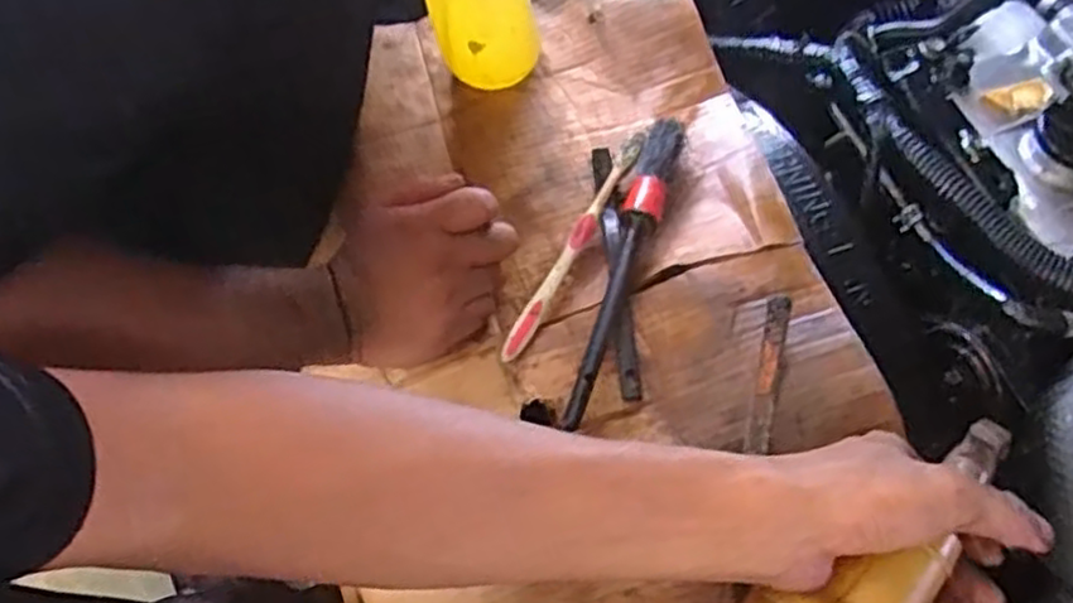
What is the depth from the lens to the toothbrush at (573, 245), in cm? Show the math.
Opposite edges: (646, 131), (504, 363)
Actual size across the view ≈ 16.9 cm
Size in the image = √((646 - 504)² + (363 - 131)²) = 272 px
Focal length ≈ 850 px
Distance from the camera = focal length · actual size / size in the image = 850 · 16.9 / 272 = 52.8 cm
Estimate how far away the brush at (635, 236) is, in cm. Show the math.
Opposite edges: (672, 118), (568, 431)
Actual size across the view ≈ 19.7 cm
Size in the image = √((672 - 568)² + (431 - 118)²) = 330 px
Distance from the camera = focal length · actual size / size in the image = 850 · 19.7 / 330 = 50.7 cm
